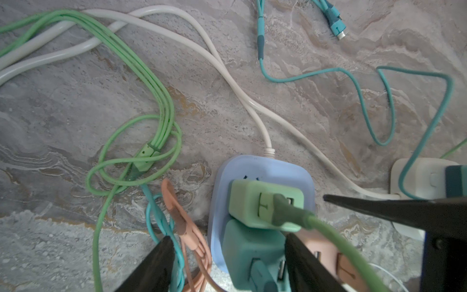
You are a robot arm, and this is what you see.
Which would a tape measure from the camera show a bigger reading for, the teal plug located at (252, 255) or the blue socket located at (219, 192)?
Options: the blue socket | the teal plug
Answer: the blue socket
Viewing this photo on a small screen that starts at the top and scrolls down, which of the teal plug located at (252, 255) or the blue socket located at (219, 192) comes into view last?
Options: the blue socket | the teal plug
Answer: the teal plug
